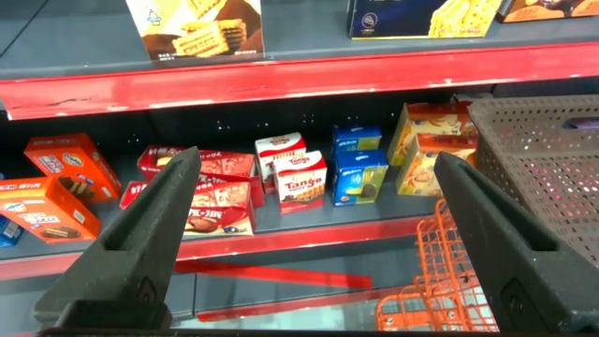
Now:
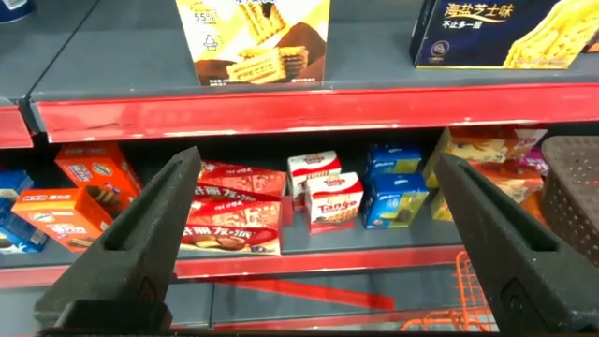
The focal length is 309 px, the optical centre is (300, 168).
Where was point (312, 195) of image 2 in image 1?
[278, 173]
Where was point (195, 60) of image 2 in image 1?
[142, 35]
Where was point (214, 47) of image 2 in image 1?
[158, 21]
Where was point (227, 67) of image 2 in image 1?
[173, 41]
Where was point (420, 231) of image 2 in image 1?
[386, 206]
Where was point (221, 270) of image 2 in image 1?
[195, 252]
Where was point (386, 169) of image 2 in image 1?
[349, 148]
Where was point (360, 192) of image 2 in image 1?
[324, 168]
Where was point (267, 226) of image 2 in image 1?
[235, 204]
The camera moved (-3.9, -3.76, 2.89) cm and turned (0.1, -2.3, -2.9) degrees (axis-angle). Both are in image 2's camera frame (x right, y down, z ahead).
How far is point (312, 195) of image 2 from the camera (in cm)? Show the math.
Same point in image 1: (278, 173)
Lens distortion: small
Corrected for the turn = (278, 173) rotated by (-0.1, 2.3, 2.9) degrees = (290, 173)
Shift in x = 290 - 312 = -22 px
Pixels from centre = 290 - 300 = -10 px
Depth = (focal length * move right - pixels from centre * move ahead) / shift = (309 * (-3.9) - (-10) * 2.89) / (-22) = (-1205.1 - (-28.9)) / (-22) = -1176.2 / (-22) = 53.5 cm
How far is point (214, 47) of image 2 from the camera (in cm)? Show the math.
Same point in image 1: (158, 21)
Lens distortion: small
Corrected for the turn = (158, 21) rotated by (-0.1, 2.3, 2.9) degrees = (180, 18)
Shift in x = 180 - 214 = -34 px
Pixels from centre = 180 - 300 = -120 px
Depth = (focal length * move right - pixels from centre * move ahead) / shift = (309 * (-3.9) - (-120) * 2.89) / (-34) = (-1205.1 - (-346.8)) / (-34) = -858.3 / (-34) = 25.2 cm
